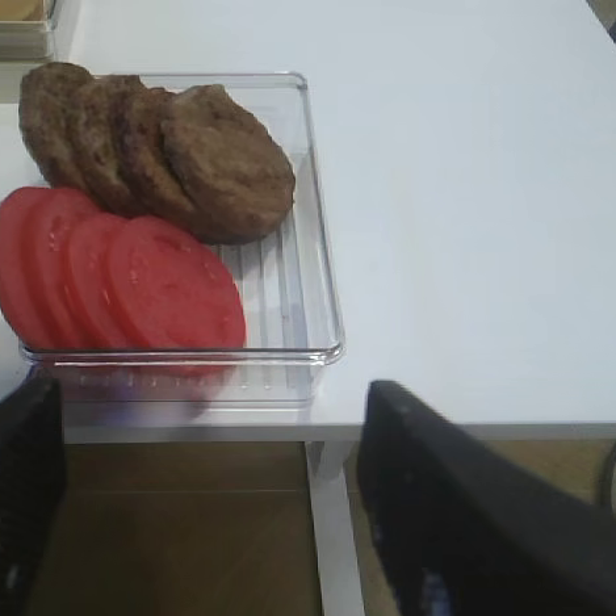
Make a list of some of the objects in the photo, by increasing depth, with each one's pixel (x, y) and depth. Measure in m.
1. red tomato slice: [51, 221]; 0.276 m
2. red tomato slice: [87, 251]; 0.277 m
3. red tomato slice: [168, 289]; 0.294 m
4. brown burger patty: [145, 168]; 0.308 m
5. brown burger patty: [91, 130]; 0.310 m
6. brown burger patty: [49, 91]; 0.312 m
7. brown burger patty: [223, 158]; 0.330 m

